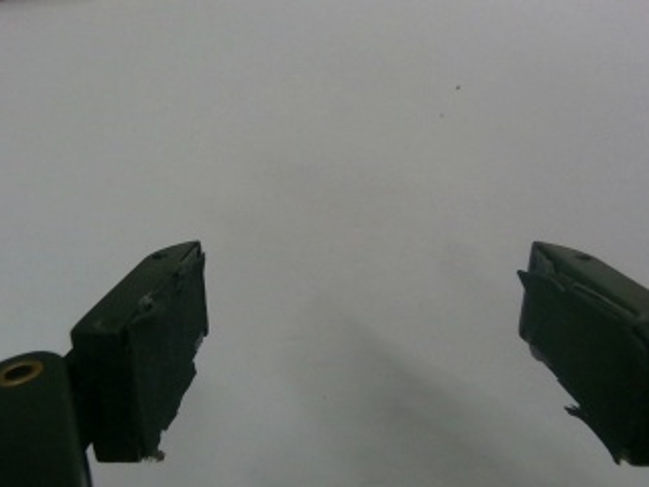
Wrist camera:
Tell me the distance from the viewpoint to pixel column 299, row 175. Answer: Pixel column 299, row 175 sits about 17.7 centimetres away.
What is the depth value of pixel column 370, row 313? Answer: Roughly 14.7 centimetres from the viewpoint.
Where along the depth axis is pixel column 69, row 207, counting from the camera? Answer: Approximately 16.3 centimetres.
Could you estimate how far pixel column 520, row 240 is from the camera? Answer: Approximately 16.6 centimetres.
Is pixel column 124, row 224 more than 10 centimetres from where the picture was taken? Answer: Yes.
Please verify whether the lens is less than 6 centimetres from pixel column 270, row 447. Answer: No.
